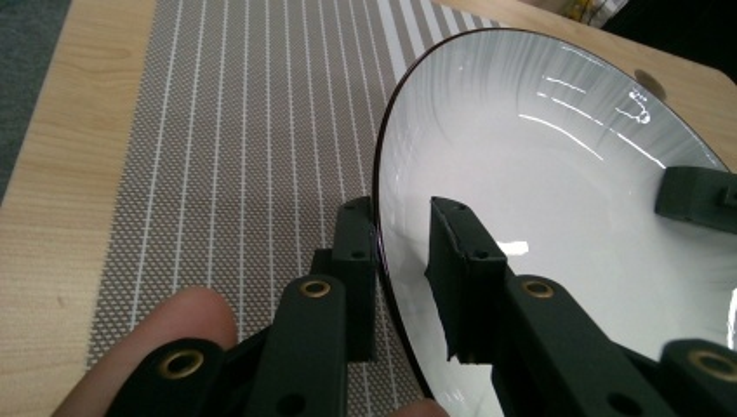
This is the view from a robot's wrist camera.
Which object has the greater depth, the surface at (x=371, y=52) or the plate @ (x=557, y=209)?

the surface at (x=371, y=52)

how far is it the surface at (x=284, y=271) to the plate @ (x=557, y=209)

about 12.7 centimeters

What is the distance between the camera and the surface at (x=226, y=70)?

about 21.2 centimeters

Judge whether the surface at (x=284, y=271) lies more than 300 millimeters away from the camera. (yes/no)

no

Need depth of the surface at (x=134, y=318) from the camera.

about 13.9 centimeters

